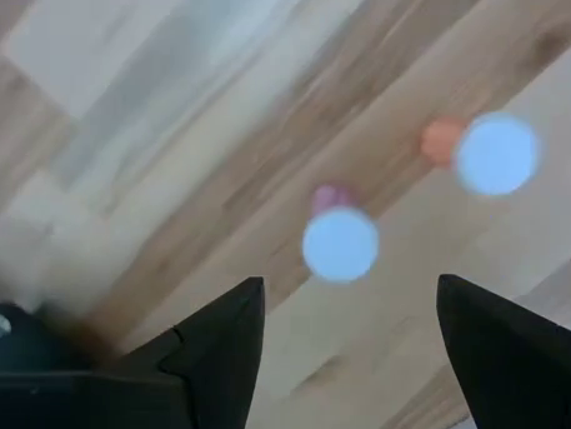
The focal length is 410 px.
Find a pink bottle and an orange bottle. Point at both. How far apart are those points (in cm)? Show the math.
Pink bottle: pixel (340, 243), depth ≈ 14.1 cm
Orange bottle: pixel (494, 154), depth ≈ 13.3 cm
Offset in the image plane ≈ 5.8 cm
Depth offset = 14.1 − 13.3 = 0.8 cm
Total distance = √(offset in the image plane² + depth offset²) = √(5.8² + 0.8²) = 5.9 cm
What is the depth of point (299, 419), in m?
0.24
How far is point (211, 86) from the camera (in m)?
0.18
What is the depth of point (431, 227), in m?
0.20
